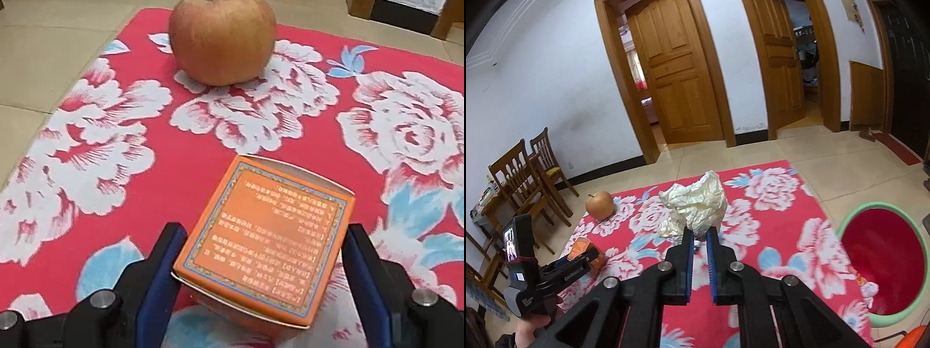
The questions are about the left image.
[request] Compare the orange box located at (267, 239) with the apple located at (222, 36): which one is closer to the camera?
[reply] The orange box
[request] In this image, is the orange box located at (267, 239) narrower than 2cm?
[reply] No
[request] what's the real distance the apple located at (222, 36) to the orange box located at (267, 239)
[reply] 13.5cm
